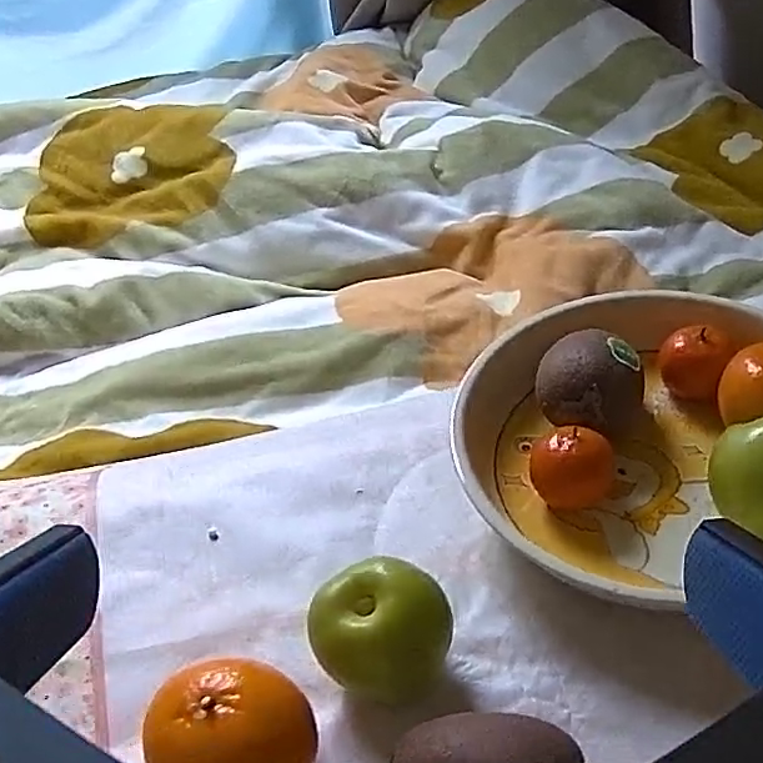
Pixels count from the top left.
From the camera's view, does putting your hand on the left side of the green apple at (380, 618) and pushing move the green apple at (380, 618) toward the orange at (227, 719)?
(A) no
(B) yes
A

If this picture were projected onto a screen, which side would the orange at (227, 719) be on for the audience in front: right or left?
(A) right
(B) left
B

